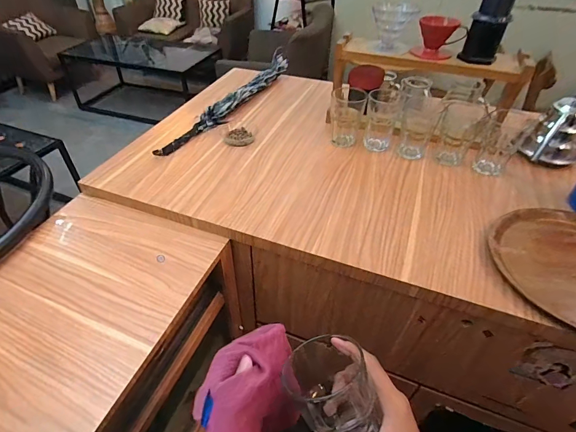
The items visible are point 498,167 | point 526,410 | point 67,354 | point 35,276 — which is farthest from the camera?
point 498,167

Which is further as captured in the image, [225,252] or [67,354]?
[225,252]

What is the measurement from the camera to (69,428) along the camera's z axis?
1.406 feet

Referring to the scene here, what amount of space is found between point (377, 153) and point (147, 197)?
1.876ft

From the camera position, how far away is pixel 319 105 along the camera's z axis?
1.092m

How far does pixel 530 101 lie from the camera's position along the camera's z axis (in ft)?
7.800

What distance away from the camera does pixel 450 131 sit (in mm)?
838

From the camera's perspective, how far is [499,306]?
556 millimetres

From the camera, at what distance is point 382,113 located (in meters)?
0.894

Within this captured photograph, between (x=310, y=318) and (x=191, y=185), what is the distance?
1.343 ft

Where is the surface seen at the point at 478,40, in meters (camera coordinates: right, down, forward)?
(0.433, -0.401, 0.822)

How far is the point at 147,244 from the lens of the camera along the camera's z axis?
671 mm

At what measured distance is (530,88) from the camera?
234.1cm

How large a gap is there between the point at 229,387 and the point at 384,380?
0.164 m

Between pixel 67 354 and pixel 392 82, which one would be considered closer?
pixel 67 354

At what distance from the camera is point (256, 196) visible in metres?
0.749

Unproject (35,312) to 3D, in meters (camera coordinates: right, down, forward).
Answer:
(-0.430, 0.164, 0.551)

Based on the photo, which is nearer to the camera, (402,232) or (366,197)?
(402,232)

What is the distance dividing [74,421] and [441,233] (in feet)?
2.229

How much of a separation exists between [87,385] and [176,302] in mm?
173

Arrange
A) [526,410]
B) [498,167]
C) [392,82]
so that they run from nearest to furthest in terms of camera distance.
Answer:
[526,410]
[498,167]
[392,82]

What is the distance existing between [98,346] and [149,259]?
18.0 centimetres

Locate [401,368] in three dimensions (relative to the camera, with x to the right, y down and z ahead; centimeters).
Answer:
(24.6, 33.5, 75.7)
